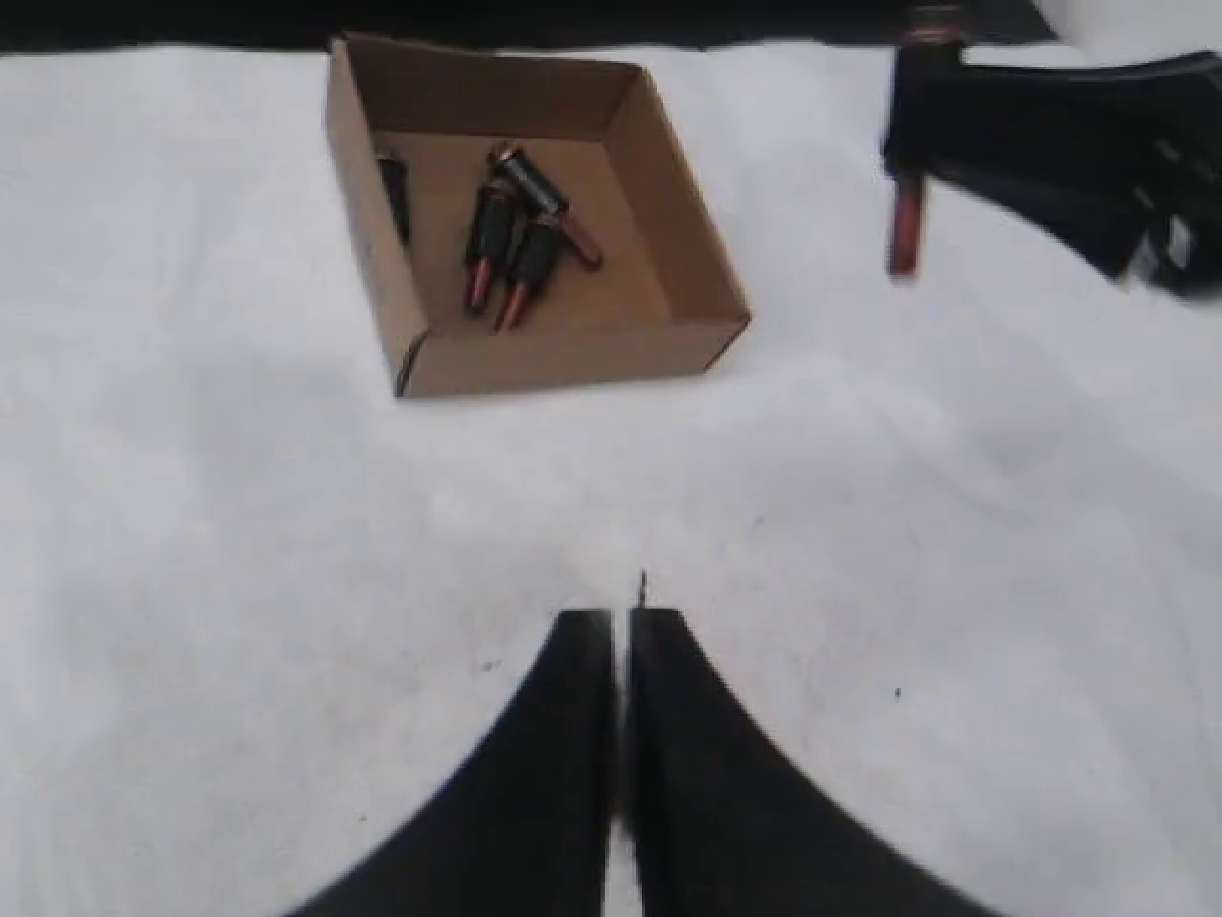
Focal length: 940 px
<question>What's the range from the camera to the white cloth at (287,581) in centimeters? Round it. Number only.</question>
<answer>32</answer>
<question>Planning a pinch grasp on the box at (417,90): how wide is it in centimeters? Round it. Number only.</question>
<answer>15</answer>
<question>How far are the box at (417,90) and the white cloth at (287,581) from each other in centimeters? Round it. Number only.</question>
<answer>23</answer>
